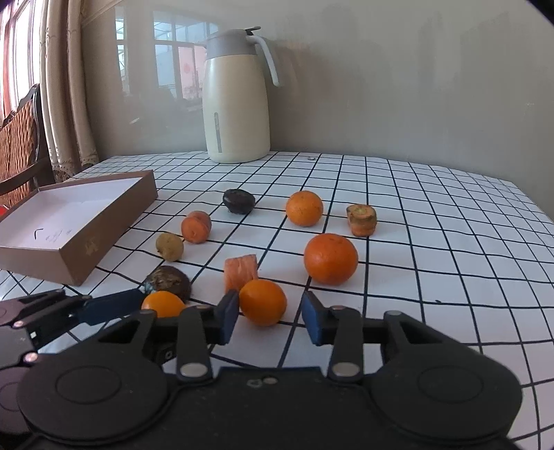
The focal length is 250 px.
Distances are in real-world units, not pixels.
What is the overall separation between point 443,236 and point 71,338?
38.0 cm

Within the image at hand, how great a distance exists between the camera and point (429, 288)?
185 millimetres

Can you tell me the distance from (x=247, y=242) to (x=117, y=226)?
0.164 m

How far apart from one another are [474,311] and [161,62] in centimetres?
78.3

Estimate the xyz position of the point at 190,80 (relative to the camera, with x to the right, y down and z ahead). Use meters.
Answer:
(-0.198, -0.385, 0.535)

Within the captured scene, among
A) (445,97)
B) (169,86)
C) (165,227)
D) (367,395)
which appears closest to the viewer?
(367,395)

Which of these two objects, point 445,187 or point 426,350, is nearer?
point 426,350

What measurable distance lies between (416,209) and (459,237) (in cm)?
7.4

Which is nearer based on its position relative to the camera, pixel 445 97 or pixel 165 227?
pixel 165 227

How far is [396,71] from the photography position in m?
0.394

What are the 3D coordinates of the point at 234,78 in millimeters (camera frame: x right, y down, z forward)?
(-65, -286, 402)

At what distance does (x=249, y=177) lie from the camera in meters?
0.419

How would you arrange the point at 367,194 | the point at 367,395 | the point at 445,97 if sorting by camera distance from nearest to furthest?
the point at 367,395
the point at 367,194
the point at 445,97

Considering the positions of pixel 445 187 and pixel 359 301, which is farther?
pixel 445 187

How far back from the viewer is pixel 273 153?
1.745 feet

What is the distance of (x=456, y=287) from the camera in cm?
17.9

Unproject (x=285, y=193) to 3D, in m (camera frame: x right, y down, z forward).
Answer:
(0.020, -0.058, 0.353)

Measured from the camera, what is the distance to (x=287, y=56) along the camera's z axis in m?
0.447

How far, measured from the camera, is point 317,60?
434 mm

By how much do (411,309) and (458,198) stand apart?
0.270 m

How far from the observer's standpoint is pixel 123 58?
539mm

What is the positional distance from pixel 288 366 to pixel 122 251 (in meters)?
0.220

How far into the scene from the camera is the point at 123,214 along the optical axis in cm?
28.6
